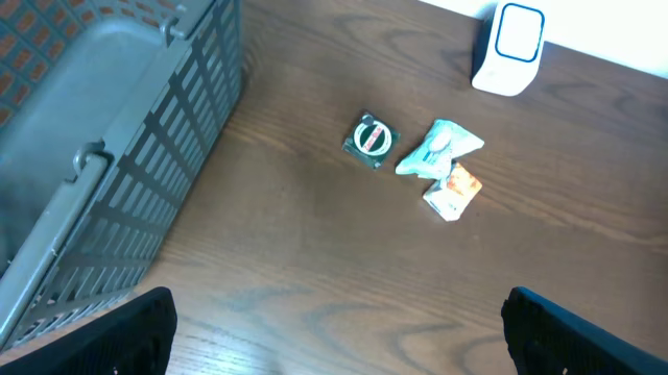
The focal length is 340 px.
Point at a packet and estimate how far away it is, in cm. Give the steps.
Location: (451, 141)
Opposite edges: (421, 177), (462, 128)
Size in the image = √((462 − 421)² + (177 − 128)²) = 64 px
True size ≈ 9.6 cm
Depth = focal length × true size ÷ size in the image = 340 × 9.6 ÷ 64 = 51.0 cm
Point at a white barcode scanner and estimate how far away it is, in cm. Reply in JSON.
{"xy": [508, 46], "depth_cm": 51.4}
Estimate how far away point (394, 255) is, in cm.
48.2
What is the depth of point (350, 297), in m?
0.459
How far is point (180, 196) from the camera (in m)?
0.406
